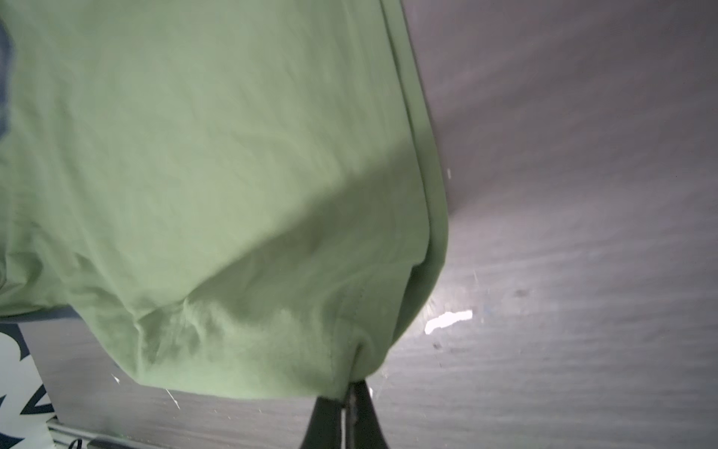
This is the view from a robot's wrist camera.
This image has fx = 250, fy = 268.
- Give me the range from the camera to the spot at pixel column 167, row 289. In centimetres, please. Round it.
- 27 centimetres
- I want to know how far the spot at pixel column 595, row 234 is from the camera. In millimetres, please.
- 136 millimetres
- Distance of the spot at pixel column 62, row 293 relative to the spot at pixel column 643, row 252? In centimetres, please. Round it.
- 59 centimetres
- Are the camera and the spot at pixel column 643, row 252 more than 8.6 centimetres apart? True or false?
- true
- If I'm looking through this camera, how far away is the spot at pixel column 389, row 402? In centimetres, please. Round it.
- 21 centimetres
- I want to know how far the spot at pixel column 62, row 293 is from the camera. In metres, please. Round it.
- 0.34 metres
